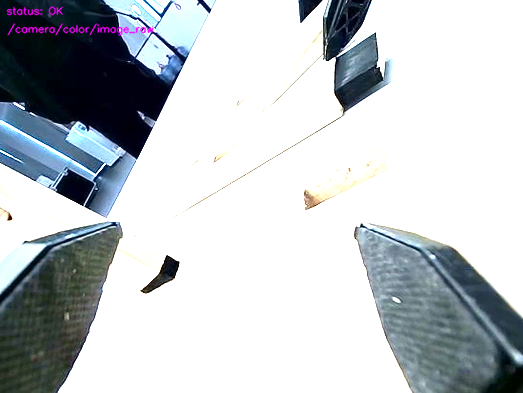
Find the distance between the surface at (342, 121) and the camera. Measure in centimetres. Maybe 18.7 cm.
